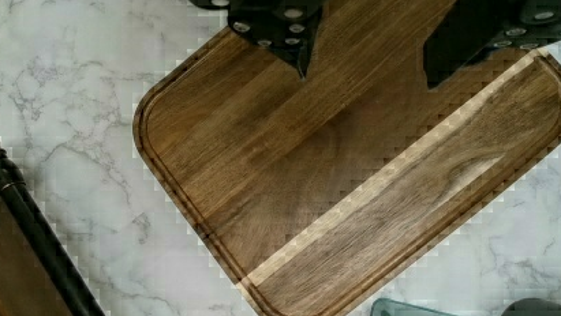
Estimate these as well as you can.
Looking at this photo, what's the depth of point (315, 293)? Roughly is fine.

17 in

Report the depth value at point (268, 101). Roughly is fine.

18 in

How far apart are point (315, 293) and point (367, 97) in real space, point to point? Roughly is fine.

8 in

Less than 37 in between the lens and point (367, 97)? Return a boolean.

true

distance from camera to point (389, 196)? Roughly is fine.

17 in

